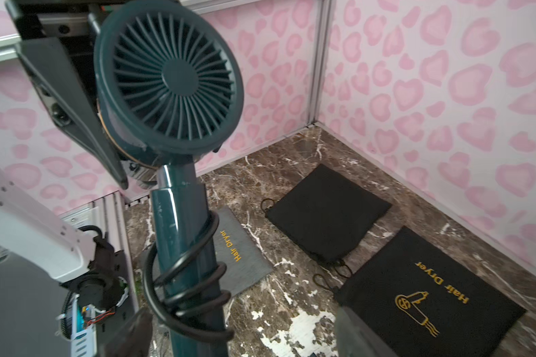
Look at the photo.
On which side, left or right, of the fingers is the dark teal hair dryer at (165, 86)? From what I can see, left.
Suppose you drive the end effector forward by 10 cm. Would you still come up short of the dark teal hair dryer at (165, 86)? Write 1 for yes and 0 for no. 0
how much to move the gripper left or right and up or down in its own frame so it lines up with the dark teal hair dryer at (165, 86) You'd move 3.5 cm to the left and 8.0 cm up.
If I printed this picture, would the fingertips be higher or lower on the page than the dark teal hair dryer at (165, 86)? In the picture, the fingertips appear lower than the dark teal hair dryer at (165, 86).
